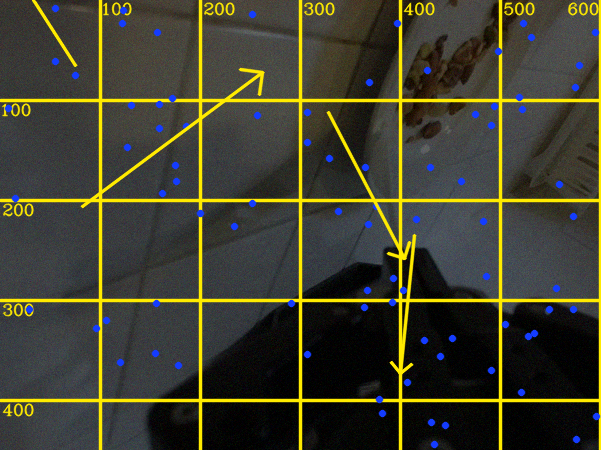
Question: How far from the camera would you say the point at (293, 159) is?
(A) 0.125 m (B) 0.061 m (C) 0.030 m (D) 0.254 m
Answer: D

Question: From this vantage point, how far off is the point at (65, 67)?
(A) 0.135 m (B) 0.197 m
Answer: A

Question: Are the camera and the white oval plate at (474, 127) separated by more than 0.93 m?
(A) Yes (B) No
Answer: B

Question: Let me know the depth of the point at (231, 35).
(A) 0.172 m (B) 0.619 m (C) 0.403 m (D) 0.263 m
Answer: A

